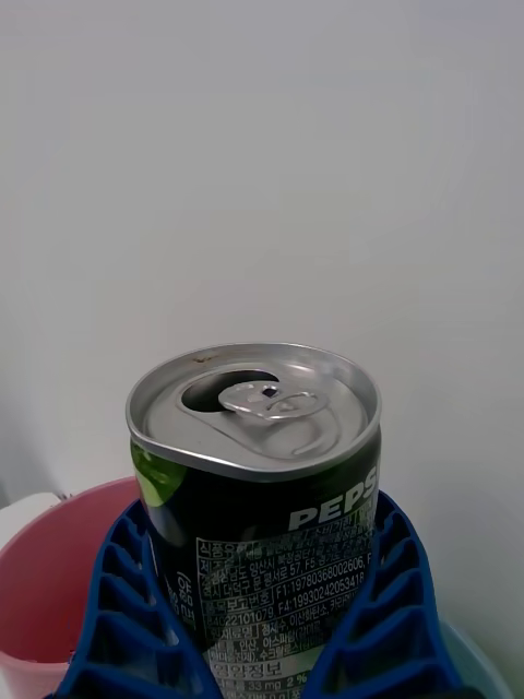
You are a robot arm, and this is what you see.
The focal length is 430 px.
Estimate the distance that separates the spot at (414, 478) and the spot at (487, 295). Report lengths in mm. Reply in plain English.
Answer: I'd say 101 millimeters.
Of the spot at (392, 234) and the spot at (84, 297), which sits deeper in the scene? Reply in plain English.
Answer: The farther one is the spot at (84, 297).
Need the closer of the spot at (414, 478) and the spot at (447, 282) to the camera. Reply in plain English.
Answer: The spot at (447, 282) is nearer the lens.
Guess how far the spot at (487, 295) is from the lens. Report lengths in mm. Reply in plain English.
Answer: That's 169 millimeters.
Give me the range from the camera to the spot at (236, 323). Report lengths in mm. Reply in plain English.
Answer: Its depth is about 275 millimeters.
does the camera sit more than 480 millimeters from the spot at (370, 241)
Answer: no
The spot at (392, 234) is how far from the spot at (236, 323), in mm? Reply in plain English.
Answer: They're about 119 millimeters apart.
